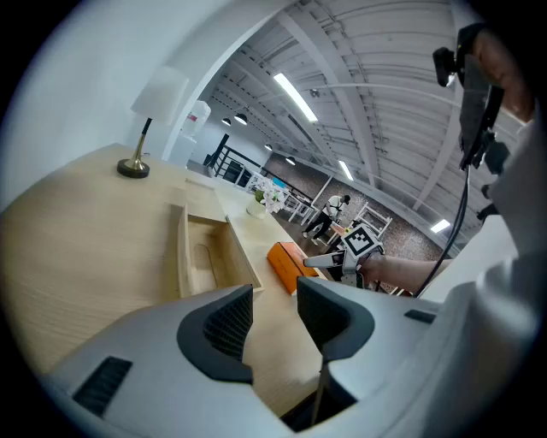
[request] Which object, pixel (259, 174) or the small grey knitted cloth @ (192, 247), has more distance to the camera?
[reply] no small grey knitted cloth in view
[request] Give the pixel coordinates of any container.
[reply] (201, 257)
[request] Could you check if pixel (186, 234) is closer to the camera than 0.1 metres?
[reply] no
